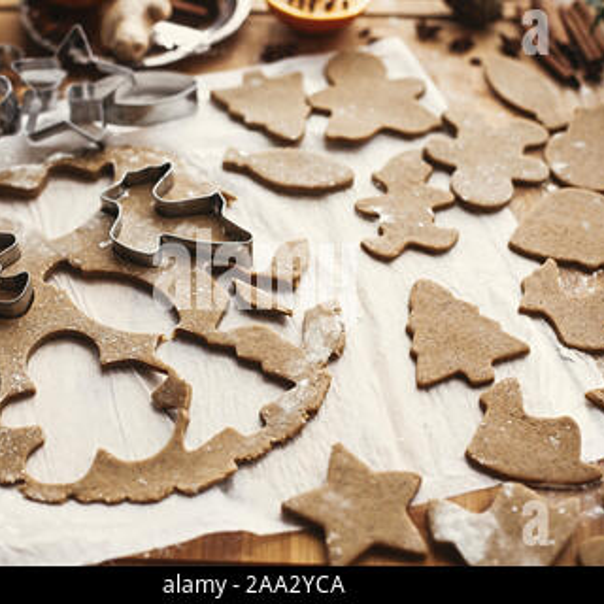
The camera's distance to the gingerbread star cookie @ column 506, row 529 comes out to 59.7 cm.
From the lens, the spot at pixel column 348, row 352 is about 66.6 cm away.
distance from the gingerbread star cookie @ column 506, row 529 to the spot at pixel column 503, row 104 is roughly 33.2 cm
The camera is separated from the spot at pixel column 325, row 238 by 72.4 cm.
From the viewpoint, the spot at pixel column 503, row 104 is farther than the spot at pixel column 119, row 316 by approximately 12.9 cm.
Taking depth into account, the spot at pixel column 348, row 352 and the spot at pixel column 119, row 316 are 13.1 cm apart.
